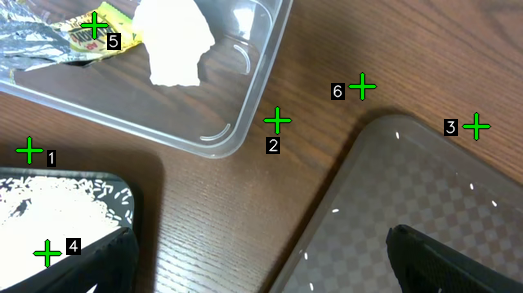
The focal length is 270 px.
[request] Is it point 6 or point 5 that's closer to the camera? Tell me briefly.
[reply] It looks like point 5 is nearer.
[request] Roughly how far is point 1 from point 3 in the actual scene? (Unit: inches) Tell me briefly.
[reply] Looks like 17.6 inches.
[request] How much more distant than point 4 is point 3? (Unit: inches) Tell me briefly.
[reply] About 2.2 inches.
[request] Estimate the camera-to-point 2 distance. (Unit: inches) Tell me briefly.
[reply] 10.4 inches or so.
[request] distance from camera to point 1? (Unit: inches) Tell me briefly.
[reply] It's 9.4 inches away.
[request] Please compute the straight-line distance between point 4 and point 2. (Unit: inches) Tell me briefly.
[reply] Estimated: 9.3 inches.
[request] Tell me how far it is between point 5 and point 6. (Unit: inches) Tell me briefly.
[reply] approx 10.1 inches
